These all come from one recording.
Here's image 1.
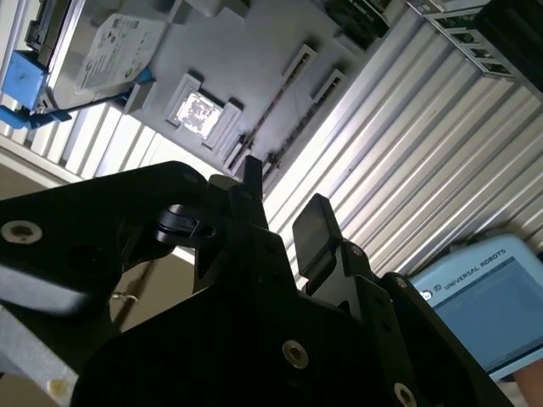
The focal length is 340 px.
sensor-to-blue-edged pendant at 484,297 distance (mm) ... 415
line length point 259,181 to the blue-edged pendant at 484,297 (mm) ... 415
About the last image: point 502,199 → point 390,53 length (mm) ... 221
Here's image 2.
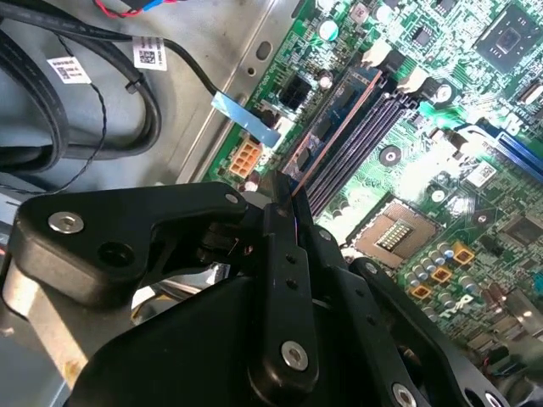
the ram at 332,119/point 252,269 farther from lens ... ram at 332,119
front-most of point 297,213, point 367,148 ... point 297,213
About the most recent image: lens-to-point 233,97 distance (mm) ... 176
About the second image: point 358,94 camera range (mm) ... 157
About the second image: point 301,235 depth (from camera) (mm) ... 123
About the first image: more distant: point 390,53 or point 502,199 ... point 502,199
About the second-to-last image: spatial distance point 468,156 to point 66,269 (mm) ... 403
